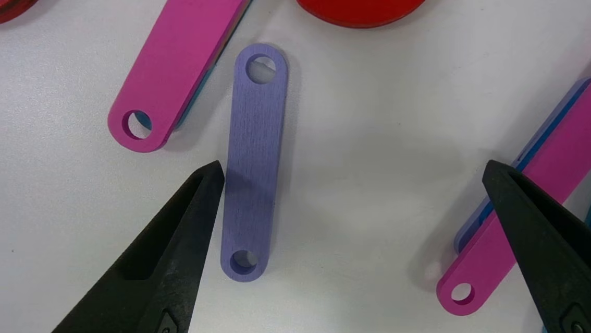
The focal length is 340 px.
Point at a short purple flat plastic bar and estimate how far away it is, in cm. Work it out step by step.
Pixel: (254, 161)
Edge pixels: (244, 282), (264, 43)
Size in pixels = sqrt((264 - 244)^2 + (282 - 43)^2) = 240 px
True size: about 8.8 cm
Depth = focal length * true size / size in pixels = 340 * 8.8 / 240 = 12.5 cm
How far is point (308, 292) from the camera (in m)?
0.141
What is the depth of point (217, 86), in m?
0.123
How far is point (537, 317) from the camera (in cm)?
15.3
